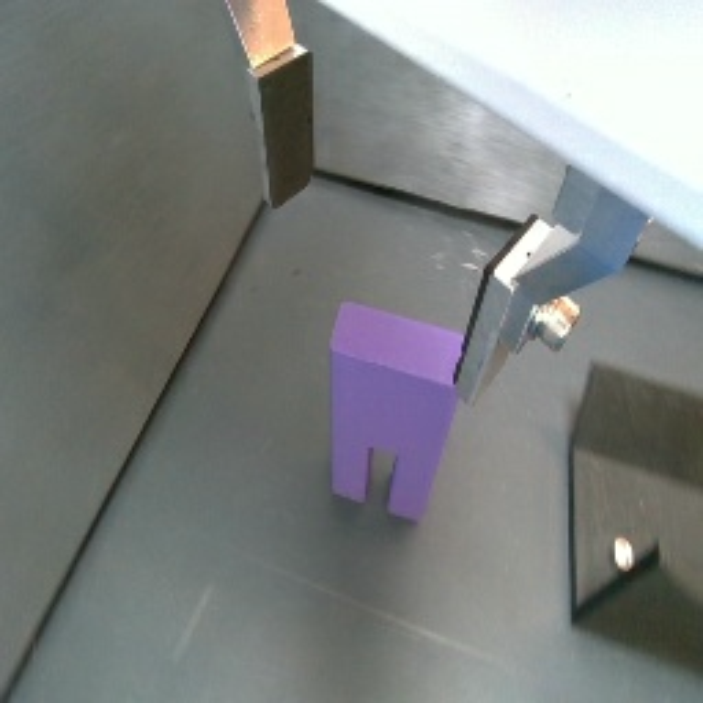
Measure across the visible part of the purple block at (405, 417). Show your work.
True span ≈ 4.9 cm
Edge pixels: (334, 399), (448, 428)
Span in pixels = sqrt((448 - 334)^2 + (428 - 399)^2) = 118 px
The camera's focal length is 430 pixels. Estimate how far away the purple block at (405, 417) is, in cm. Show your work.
Distance = focal length * true span / span in pixels = 430 * 4.9 / 118 = 17.9 cm
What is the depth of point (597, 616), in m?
0.20
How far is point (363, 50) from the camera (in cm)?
36.2
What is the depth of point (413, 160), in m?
0.36
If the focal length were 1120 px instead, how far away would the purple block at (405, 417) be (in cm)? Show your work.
Distance = focal length * true span / span in pixels = 1120 * 4.9 / 118 = 46.5 cm
